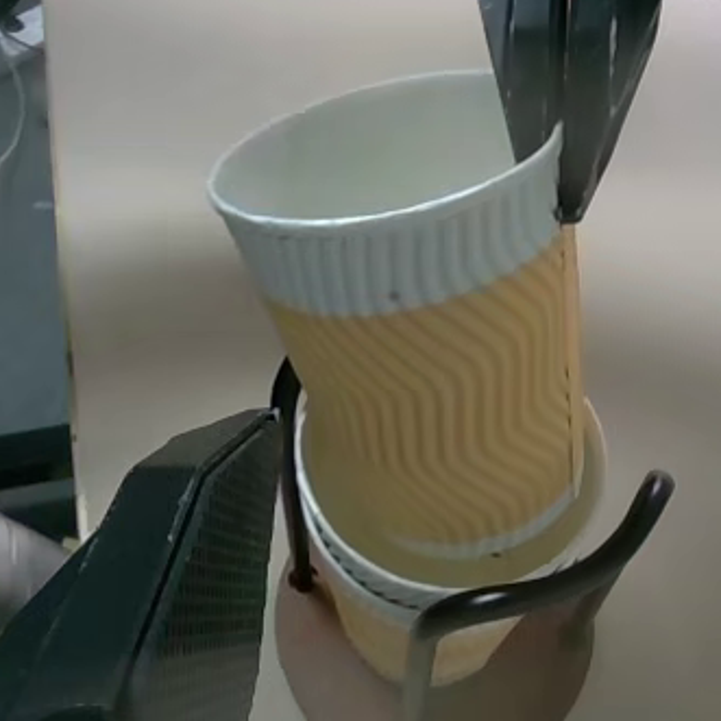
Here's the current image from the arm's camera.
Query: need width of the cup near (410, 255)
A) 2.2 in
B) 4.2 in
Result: A
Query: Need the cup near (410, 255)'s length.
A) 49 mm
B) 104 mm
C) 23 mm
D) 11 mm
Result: B
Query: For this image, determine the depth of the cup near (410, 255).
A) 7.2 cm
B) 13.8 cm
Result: B
